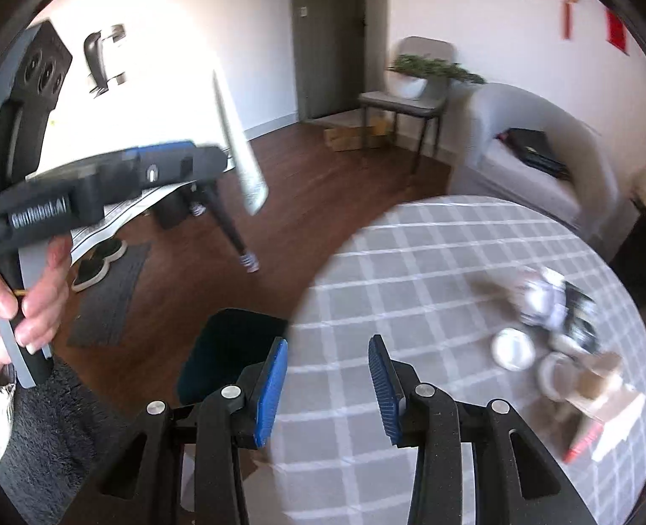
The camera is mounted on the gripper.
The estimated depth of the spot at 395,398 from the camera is 7.2 cm.
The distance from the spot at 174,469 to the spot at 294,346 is 12.8 cm.
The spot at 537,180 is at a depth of 69.0 cm.
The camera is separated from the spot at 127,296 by 86.1 cm.
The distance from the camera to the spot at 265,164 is 152.2 cm.
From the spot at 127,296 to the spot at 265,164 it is 110.1 cm.
